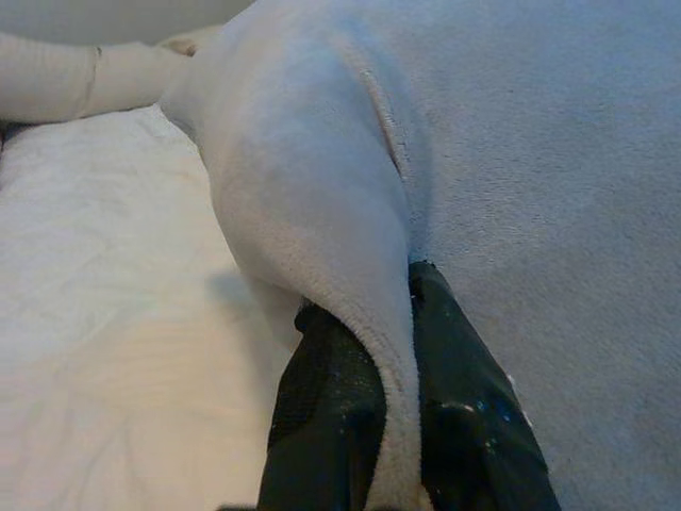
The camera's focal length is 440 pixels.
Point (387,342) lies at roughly six centimetres from the camera.
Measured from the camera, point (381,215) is eight centimetres away.
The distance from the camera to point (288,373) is six centimetres.
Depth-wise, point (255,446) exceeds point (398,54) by twenty-two centimetres.
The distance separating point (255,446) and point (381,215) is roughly thirty centimetres.
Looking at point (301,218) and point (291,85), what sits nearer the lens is point (301,218).
